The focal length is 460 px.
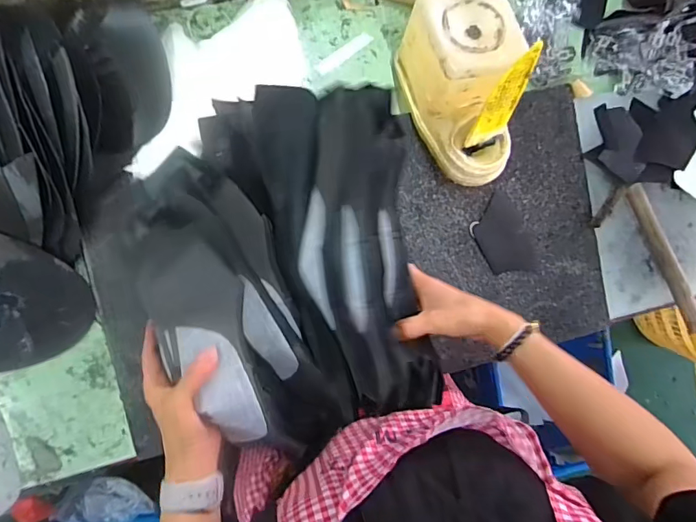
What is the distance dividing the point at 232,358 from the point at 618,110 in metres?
0.599

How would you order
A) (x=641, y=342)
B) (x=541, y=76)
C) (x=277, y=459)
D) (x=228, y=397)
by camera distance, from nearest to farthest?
(x=228, y=397), (x=277, y=459), (x=541, y=76), (x=641, y=342)

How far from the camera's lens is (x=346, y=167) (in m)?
0.410

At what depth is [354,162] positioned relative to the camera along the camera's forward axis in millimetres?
408

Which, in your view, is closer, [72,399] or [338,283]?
[338,283]

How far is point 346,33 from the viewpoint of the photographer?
59.3cm

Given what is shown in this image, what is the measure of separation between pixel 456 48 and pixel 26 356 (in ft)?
1.985

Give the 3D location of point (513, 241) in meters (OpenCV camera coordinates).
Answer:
(0.219, -0.026, 0.618)

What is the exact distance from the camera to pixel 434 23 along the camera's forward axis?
48.7 cm

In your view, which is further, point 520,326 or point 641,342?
point 641,342

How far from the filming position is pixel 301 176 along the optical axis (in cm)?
41.7

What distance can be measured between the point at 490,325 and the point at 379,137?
221mm

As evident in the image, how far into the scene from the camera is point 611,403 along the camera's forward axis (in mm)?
425

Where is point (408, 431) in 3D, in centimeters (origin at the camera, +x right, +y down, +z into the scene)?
(4.8, 13.4, 36.6)

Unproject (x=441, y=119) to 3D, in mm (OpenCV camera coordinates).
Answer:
(109, -165, 542)

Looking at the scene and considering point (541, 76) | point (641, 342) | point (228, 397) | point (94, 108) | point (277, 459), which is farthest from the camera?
point (641, 342)

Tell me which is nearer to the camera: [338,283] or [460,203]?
[338,283]

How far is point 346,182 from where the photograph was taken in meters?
0.413

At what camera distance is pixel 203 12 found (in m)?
0.558

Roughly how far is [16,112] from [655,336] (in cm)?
183.1

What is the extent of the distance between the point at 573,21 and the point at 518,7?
0.286ft

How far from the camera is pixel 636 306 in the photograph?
678 millimetres

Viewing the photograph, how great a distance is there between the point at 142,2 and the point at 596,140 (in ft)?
1.950
